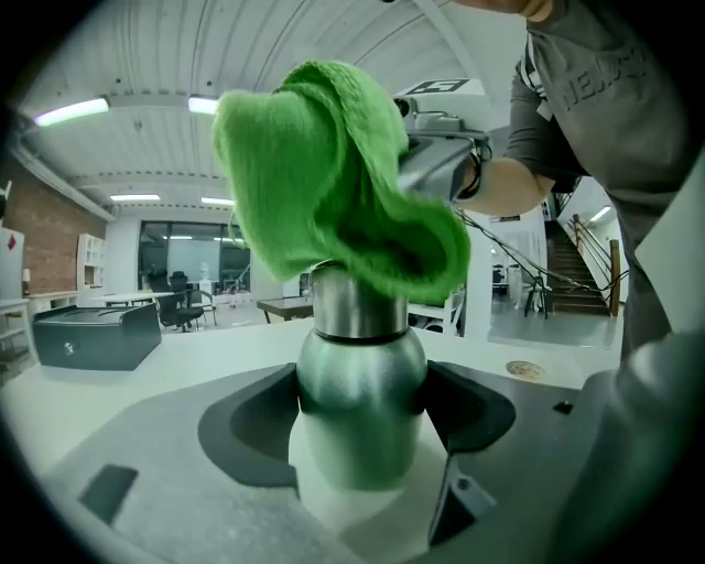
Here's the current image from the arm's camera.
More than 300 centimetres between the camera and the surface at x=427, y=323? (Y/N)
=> N
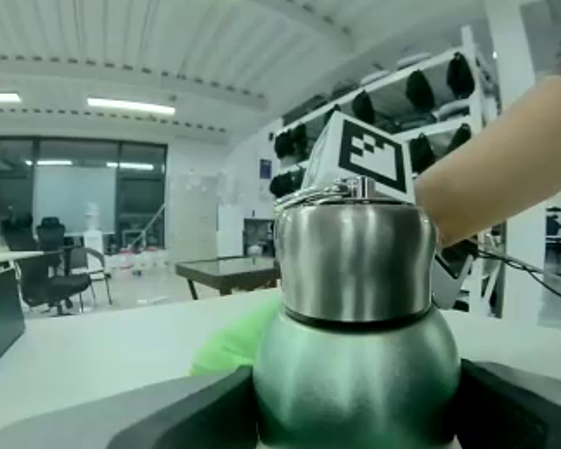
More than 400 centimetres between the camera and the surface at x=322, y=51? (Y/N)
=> N
